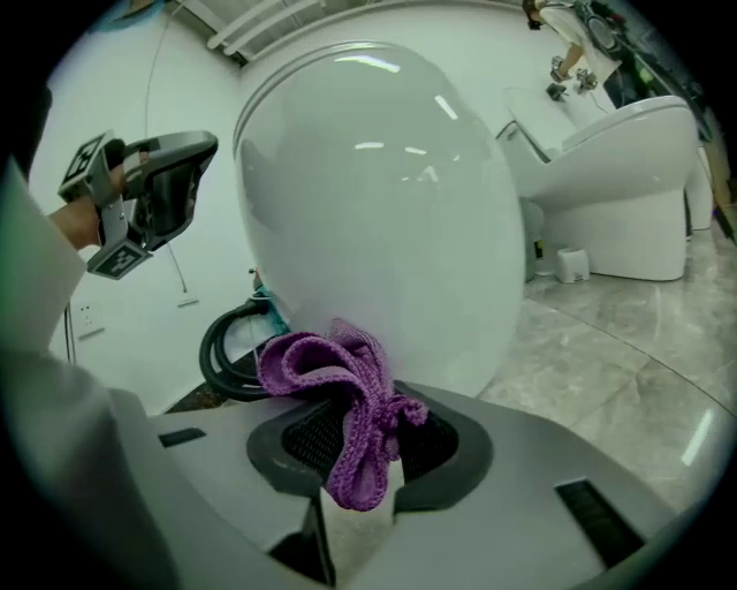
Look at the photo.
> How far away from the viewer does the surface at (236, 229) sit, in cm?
71.2 centimetres
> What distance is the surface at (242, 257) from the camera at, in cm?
72.2 centimetres
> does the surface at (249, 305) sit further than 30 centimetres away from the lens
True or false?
True
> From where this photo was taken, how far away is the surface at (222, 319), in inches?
20.1 inches
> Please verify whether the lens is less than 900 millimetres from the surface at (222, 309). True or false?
True
